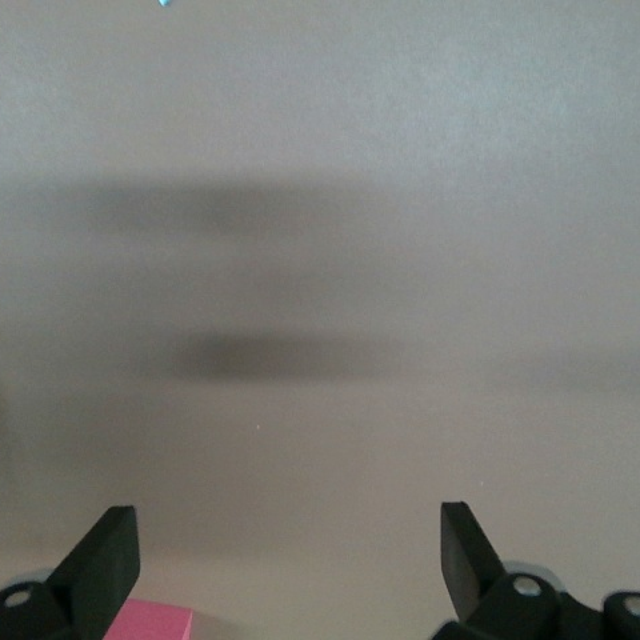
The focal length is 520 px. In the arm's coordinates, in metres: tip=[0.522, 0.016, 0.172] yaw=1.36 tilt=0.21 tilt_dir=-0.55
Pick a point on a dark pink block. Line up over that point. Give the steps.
Dark pink block: pixel (142, 620)
Going straight down, the gripper lands at: (323, 329)
Offset right in the image: about -0.143 m
Offset up in the image: about -0.236 m
Image right, in the arm's axes = (cos(yaw), sin(yaw)) = (cos(1.36), sin(1.36)) = (0.209, 0.978)
Image up, in the arm's axes = (-sin(yaw), cos(yaw)) = (-0.978, 0.209)
Move = offset right * image right + offset up * image up = -0.143 * (0.209, 0.978) + (-0.236) * (-0.978, 0.209) = (0.201, -0.189) m
New position = tip + move = (0.522, 0.016) + (0.201, -0.189) = (0.723, -0.173) m
Distance to move = sqrt(0.201^2 + (-0.189)^2) = 0.276 m
Lined up before the move (within 0.02 m)? 0.276 >= 0.02, so no
